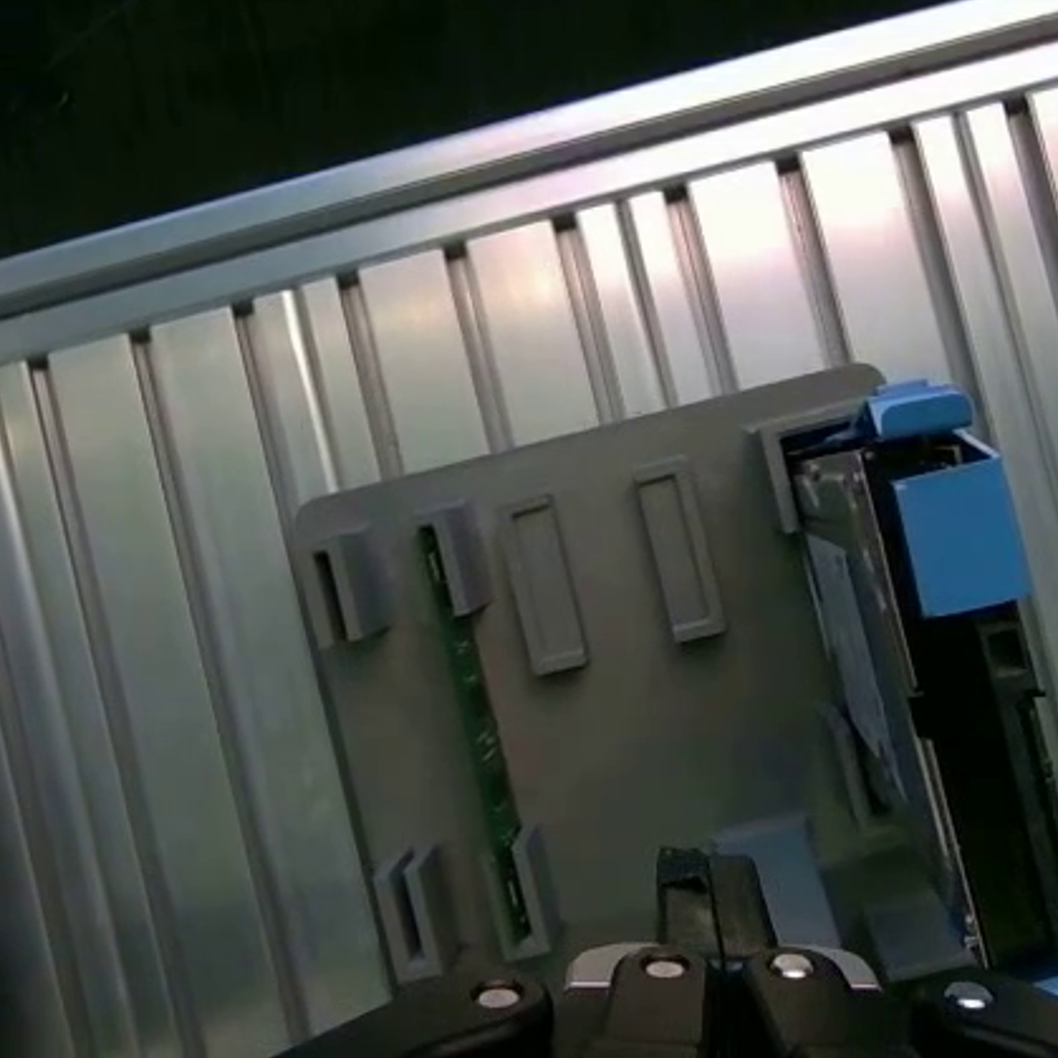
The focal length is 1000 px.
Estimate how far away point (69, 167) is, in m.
1.177
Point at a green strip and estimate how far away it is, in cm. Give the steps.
Pixel: (503, 826)
Edge pixels: (435, 533), (526, 934)
Size in pixels = sqrt((526 - 435)^2 + (934 - 533)^2) = 411 px
Actual size: about 13.2 cm
Depth = focal length * actual size / size in pixels = 1000 * 13.2 / 411 = 32.1 cm
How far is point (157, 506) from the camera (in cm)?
35.1
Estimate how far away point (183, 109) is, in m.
1.170
